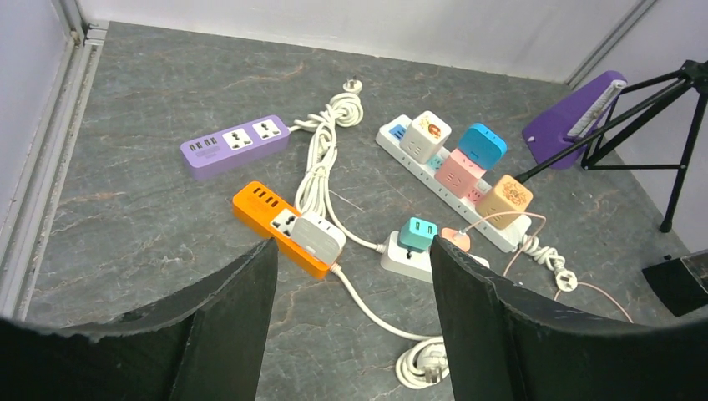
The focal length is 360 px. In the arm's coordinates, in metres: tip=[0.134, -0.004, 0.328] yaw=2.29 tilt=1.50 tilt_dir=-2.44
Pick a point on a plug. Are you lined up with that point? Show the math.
Plug: at (318, 236)
Where the gripper would land if lowered vertically: (280, 380)
Gap right in the picture ≈ 0.021 m
Gap up in the picture ≈ 0.148 m
Picture right, in the arm's axes = (cos(yaw), sin(yaw)) = (cos(2.29), sin(2.29)) = (-0.659, 0.752)
Picture up, in the arm's axes = (-sin(yaw), cos(yaw)) = (-0.752, -0.659)
Move = gap right × picture right + gap up × picture up = 0.021 × (-0.659, 0.752) + 0.148 × (-0.752, -0.659) = (-0.125, -0.082) m
Goal = tip + move = (0.134, -0.004) + (-0.125, -0.082) = (0.009, -0.086) m
Distance to move = √((-0.125)² + (-0.082)²) = 0.149 m
Lined up (within 0.02 m)? 0.149 ≥ 0.02, so no
